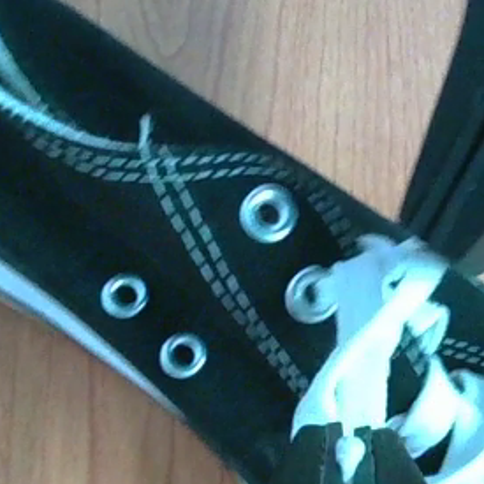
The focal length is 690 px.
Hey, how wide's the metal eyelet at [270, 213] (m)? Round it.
~0.01 meters

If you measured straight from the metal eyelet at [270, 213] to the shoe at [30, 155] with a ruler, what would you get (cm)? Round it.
~5 centimeters

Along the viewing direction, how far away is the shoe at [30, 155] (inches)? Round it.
~5 inches

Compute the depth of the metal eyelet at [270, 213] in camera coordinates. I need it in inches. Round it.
~5 inches

